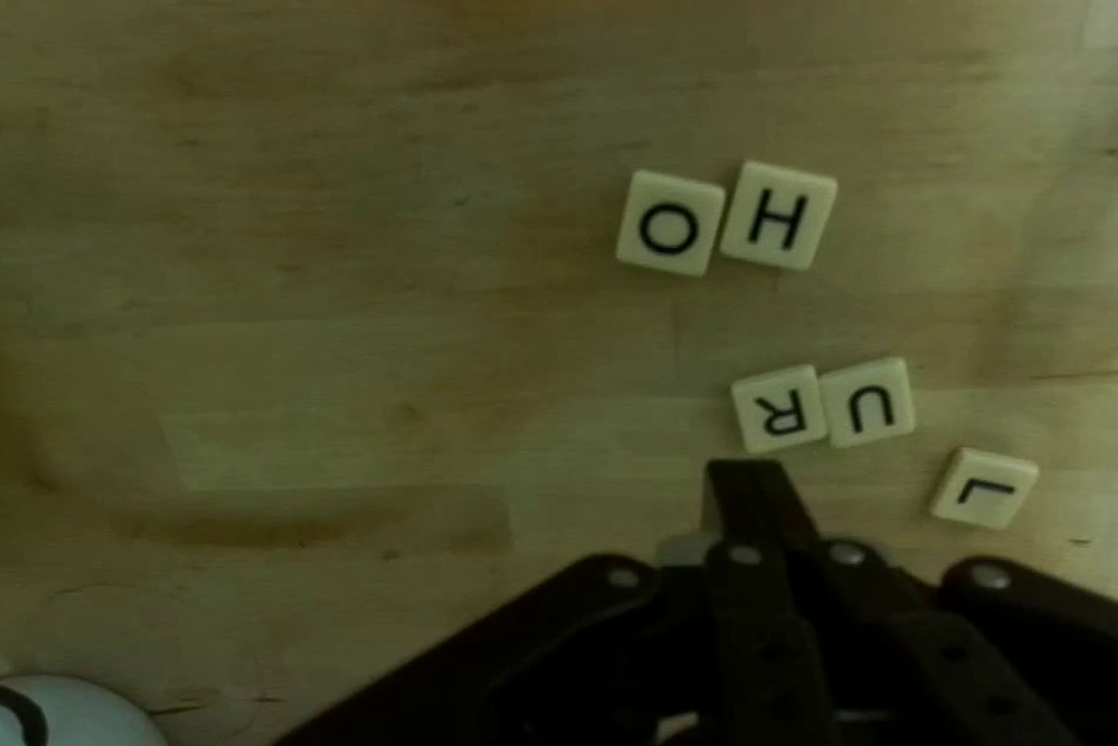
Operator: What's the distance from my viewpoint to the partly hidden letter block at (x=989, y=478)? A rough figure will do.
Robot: It's about 20 centimetres away.
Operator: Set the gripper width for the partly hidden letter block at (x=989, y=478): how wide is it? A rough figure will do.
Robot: My estimate is 2 centimetres.
